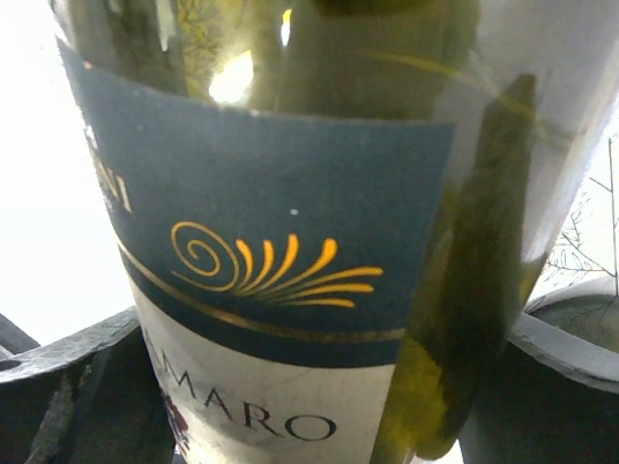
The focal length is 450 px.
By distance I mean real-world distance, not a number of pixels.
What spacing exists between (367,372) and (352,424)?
11 mm

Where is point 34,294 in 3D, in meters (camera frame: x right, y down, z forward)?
(-0.094, 0.021, 0.155)

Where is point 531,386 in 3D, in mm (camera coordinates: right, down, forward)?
(39, 27, 79)

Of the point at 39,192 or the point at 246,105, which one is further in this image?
the point at 39,192

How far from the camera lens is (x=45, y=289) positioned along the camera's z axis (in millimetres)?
154

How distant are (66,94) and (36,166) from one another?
0.025m

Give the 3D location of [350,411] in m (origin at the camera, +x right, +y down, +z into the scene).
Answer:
(0.006, 0.027, 0.069)

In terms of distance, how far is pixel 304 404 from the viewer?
6.8 centimetres

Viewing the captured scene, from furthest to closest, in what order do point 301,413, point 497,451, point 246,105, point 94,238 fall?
point 94,238 → point 497,451 → point 301,413 → point 246,105

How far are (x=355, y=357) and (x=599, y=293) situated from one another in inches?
5.42

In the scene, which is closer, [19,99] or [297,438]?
[297,438]

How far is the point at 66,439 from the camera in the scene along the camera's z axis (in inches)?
2.84

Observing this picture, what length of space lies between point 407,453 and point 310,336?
0.122ft

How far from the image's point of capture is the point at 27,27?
100 mm

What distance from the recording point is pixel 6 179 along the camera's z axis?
0.412 ft

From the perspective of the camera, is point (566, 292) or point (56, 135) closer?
point (56, 135)

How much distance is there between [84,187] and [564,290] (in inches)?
6.33

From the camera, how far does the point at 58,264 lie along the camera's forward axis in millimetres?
147

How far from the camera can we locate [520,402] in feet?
0.275

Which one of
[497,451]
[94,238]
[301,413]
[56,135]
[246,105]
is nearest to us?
[246,105]

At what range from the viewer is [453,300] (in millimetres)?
66

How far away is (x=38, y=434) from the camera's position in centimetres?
6.5

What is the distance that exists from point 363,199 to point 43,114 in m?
0.100
